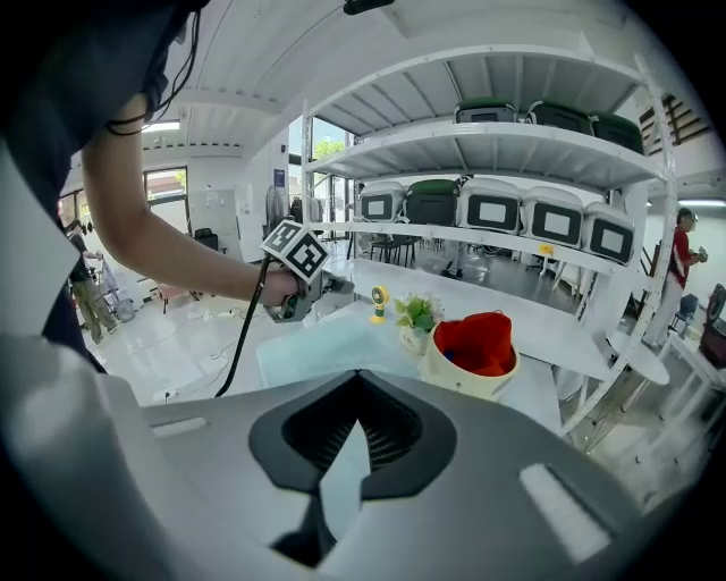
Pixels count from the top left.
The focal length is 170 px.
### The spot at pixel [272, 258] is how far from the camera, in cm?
25

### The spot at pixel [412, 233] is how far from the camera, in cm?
74

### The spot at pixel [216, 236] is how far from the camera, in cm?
253

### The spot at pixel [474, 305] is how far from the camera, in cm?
84

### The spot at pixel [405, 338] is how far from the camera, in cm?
54

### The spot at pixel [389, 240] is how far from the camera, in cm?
227

